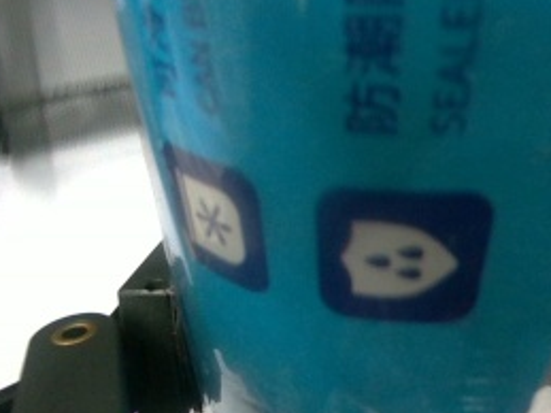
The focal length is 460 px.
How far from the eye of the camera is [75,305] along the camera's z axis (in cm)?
27.3

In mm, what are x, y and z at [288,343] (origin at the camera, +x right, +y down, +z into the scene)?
(2, 15, 51)

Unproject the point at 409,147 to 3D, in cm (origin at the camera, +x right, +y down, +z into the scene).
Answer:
(1.1, -0.5, 3.6)

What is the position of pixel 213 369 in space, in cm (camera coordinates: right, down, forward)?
(-0.9, 2.3, 6.5)

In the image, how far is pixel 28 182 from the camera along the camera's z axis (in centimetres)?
30.7

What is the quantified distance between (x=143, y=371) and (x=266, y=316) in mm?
36

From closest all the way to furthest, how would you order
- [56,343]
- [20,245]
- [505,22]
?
[505,22]
[56,343]
[20,245]

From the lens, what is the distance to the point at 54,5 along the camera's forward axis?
37.6 cm

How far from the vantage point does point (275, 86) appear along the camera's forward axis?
3.7 centimetres

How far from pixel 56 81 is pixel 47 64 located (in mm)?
17

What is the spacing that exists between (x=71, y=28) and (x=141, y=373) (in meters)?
0.357

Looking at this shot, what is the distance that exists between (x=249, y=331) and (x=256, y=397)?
0.040ft

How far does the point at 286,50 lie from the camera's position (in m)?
0.035

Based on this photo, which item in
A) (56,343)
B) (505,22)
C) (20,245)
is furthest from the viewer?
(20,245)

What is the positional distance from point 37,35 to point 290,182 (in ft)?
1.264

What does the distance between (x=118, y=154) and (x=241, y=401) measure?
283mm

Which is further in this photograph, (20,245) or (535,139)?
(20,245)

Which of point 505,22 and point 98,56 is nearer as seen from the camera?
point 505,22

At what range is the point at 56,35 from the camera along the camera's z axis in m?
0.362

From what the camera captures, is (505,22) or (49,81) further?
(49,81)

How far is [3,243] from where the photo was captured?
287 mm

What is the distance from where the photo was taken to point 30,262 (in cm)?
28.3

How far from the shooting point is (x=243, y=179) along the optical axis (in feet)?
0.142
